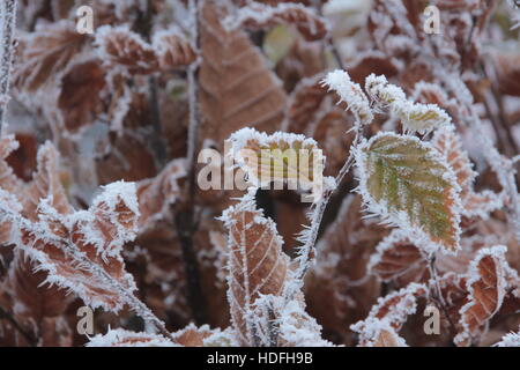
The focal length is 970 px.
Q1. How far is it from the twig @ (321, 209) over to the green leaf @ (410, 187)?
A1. About 0.04 meters.

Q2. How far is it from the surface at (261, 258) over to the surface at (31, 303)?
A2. About 0.17 meters.

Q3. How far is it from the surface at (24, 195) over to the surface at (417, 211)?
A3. About 0.23 meters.

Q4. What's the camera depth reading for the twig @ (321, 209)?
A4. About 0.39 meters.

